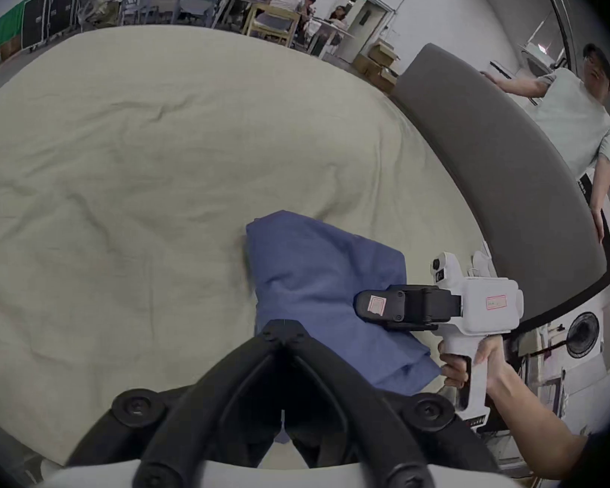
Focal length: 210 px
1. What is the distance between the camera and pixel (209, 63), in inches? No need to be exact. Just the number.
15
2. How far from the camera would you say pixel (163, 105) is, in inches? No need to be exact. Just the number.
10
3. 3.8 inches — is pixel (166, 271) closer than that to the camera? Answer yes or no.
no
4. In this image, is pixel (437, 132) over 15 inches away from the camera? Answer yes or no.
yes
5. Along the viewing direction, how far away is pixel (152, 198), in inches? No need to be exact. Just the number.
7
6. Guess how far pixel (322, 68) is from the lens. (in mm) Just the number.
773
